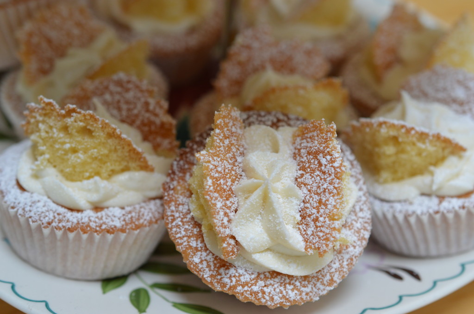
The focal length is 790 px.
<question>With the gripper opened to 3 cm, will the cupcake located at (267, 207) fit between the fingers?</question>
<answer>no</answer>
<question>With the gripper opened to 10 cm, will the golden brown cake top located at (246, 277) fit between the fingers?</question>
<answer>yes</answer>
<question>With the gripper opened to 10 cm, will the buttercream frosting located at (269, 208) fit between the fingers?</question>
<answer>yes</answer>
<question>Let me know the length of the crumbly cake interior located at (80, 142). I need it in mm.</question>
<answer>about 44 mm</answer>
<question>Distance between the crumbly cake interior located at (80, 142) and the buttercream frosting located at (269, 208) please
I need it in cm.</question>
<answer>about 6.6 cm</answer>
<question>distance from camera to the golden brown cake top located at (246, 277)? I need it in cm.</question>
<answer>about 24.3 cm</answer>
